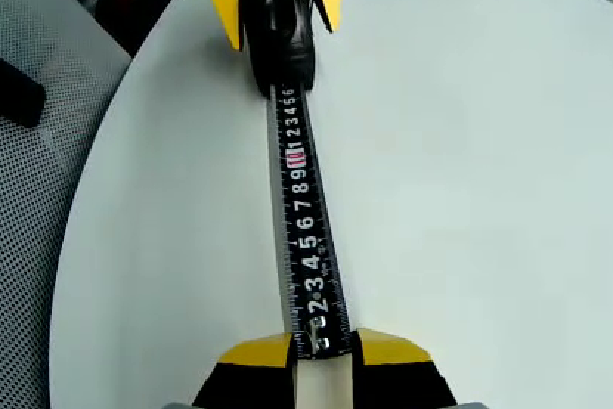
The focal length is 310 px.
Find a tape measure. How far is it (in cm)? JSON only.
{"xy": [312, 290], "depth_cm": 13.1}
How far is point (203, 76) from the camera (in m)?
0.24
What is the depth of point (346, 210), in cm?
16.2
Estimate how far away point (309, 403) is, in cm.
10.9
